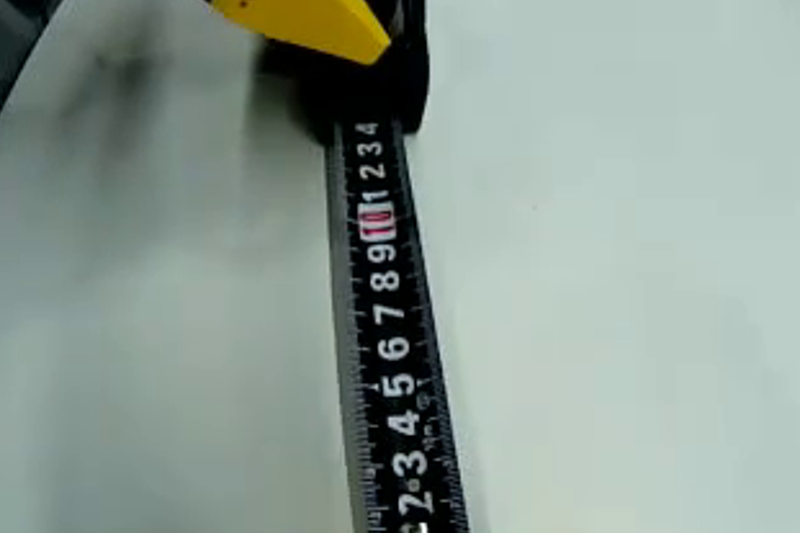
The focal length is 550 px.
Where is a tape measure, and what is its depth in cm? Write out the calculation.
Pixel: (397, 410)
Edges: (340, 366), (436, 350)
Apparent size = √((436 - 340)² + (366 - 350)²) = 97 px
Actual size ≈ 2.4 cm
Depth = focal length · actual size / apparent size = 550 · 2.4 / 97 = 13.6 cm
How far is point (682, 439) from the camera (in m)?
0.14
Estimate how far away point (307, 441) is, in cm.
14.0
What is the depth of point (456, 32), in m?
0.22
